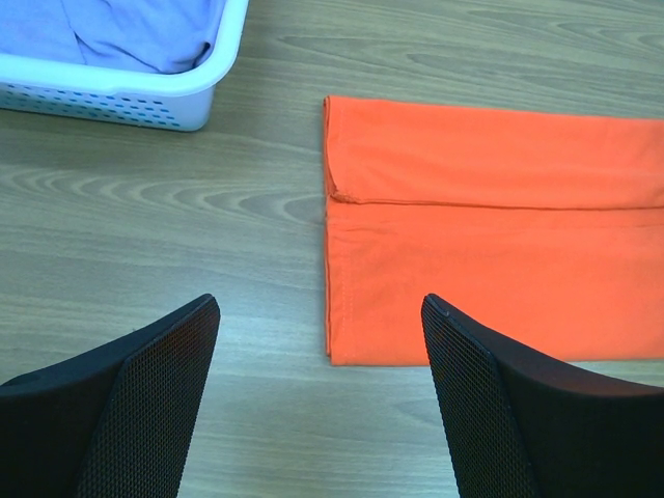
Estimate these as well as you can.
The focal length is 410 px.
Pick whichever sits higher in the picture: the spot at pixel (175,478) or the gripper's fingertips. the gripper's fingertips
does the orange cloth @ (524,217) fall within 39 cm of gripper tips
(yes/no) yes
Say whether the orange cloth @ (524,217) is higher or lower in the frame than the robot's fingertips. higher
